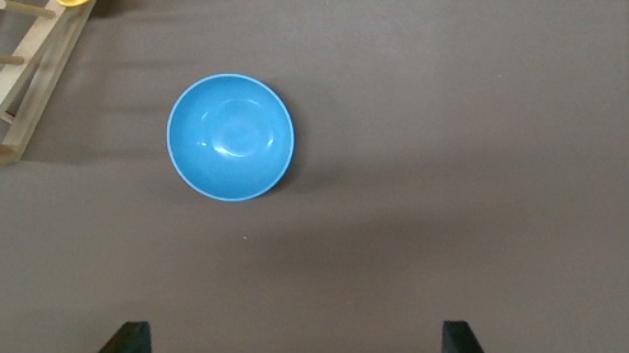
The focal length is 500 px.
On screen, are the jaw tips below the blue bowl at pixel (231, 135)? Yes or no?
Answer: yes
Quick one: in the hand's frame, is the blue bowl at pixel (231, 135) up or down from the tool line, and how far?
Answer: up: 0.039m
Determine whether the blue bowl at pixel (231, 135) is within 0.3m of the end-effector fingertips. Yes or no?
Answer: no
